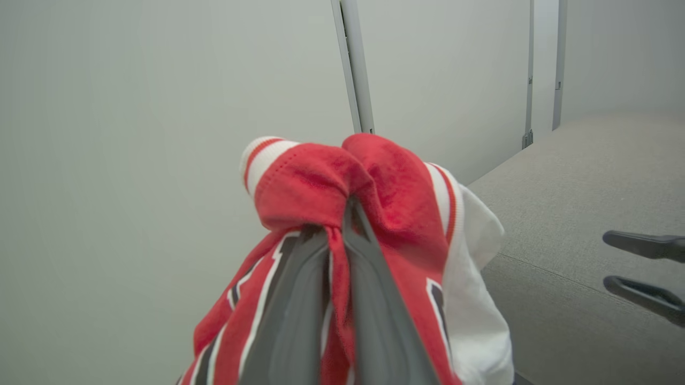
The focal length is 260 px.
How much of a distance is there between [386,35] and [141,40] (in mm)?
587

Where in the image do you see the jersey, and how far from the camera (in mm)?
(313, 185), 84 mm

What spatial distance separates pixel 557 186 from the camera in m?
0.519

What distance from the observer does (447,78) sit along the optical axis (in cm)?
92.8

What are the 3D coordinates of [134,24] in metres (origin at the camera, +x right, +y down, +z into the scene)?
(-0.352, -0.269, 0.421)

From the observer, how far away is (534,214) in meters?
0.464

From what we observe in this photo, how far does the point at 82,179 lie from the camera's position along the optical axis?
0.419 m

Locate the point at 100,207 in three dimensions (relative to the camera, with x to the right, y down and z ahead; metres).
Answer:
(-0.424, 0.042, 0.441)

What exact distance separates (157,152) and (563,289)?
701 mm

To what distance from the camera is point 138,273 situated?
1.613ft

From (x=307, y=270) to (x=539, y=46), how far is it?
1625 mm

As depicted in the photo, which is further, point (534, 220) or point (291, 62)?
point (291, 62)

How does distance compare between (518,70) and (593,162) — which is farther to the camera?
(518,70)

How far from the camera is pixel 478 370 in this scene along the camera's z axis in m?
0.113

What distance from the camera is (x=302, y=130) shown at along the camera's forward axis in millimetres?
643

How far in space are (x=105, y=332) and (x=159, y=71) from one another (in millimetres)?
506

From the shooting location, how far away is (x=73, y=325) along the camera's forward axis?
0.441 meters

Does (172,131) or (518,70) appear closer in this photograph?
(172,131)
